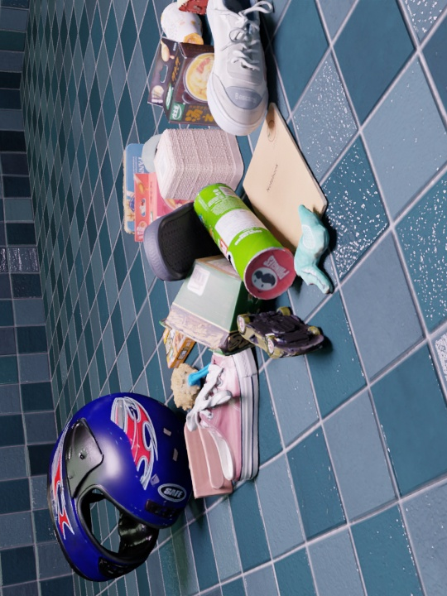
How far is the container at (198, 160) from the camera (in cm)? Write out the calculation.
Edges: (154, 164), (243, 164)
Physical size across the view ≈ 13.7 cm
Apparent size = 243 - 154 = 89 px
Focal length ≈ 760 px
Depth = focal length * physical size / apparent size = 760 * 13.7 / 89 = 117.0 cm
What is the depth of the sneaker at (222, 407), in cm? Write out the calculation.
Edges: (226, 355), (228, 480)
Physical size across the view ≈ 18.7 cm
Apparent size = sqrt((228 - 226)^2 + (480 - 355)^2) = 125 px
Depth = focal length * physical size / apparent size = 760 * 18.7 / 125 = 113.7 cm
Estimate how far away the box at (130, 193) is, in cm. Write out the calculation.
Edges: (137, 143), (137, 241)
Physical size across the view ≈ 18.8 cm
Apparent size = 241 - 143 = 98 px
Depth = focal length * physical size / apparent size = 760 * 18.8 / 98 = 145.8 cm
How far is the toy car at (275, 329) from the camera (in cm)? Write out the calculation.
Edges: (247, 340), (319, 327)
Physical size across the view ≈ 9.2 cm
Apparent size = sqrt((319 - 247)^2 + (340 - 327)^2) = 73 px
Depth = focal length * physical size / apparent size = 760 * 9.2 / 73 = 95.8 cm
